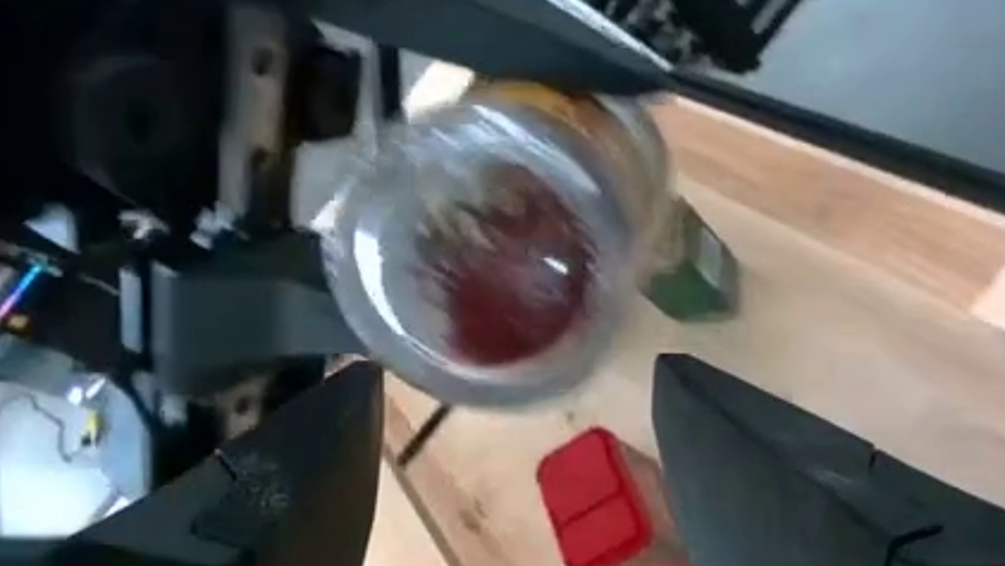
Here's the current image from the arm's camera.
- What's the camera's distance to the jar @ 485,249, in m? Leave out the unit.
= 0.10
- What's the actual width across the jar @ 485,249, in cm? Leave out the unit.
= 4
